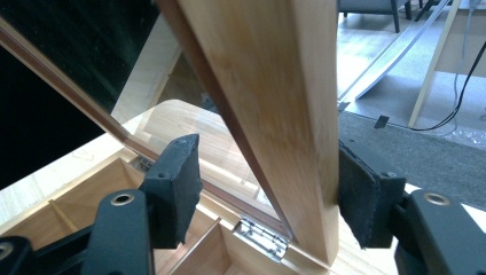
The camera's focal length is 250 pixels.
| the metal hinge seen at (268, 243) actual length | 3.6 centimeters |
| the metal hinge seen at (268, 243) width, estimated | 1.4 centimeters |
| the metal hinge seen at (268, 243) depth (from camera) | 16.6 centimeters |
